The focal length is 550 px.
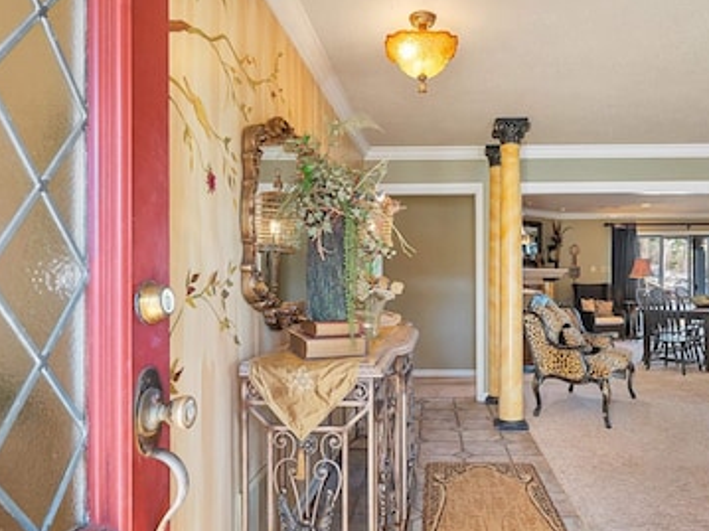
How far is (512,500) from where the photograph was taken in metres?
2.85

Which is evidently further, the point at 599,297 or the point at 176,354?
the point at 599,297

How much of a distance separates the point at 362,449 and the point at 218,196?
1.86 meters

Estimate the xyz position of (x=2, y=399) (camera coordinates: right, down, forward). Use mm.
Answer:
(-367, 144, 635)

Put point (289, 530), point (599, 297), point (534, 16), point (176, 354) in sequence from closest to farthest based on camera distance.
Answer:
point (176, 354)
point (289, 530)
point (534, 16)
point (599, 297)

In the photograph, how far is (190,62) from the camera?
1592mm

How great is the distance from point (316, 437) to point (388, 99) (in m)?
2.61

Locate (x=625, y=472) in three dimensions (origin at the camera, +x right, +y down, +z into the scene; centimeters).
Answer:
(169, 129, 321)

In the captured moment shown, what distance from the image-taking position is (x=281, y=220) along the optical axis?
82.6 inches

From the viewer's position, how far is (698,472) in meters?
3.15

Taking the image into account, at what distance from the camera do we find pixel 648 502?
2.76 m

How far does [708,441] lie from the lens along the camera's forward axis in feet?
12.3

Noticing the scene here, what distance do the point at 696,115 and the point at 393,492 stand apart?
367 centimetres

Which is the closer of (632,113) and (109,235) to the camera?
(109,235)

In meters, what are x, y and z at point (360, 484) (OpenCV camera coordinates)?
(0.05, 1.25, 3.13)

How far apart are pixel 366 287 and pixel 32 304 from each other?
148cm

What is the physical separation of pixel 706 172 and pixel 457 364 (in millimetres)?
3591

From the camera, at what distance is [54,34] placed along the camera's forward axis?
2.24ft

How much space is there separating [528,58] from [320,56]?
1.17 m

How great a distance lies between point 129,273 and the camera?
2.33ft

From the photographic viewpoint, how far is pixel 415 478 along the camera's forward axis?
3.18 m

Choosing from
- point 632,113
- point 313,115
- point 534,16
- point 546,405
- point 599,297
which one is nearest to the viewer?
point 534,16

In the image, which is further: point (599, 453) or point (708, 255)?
point (708, 255)
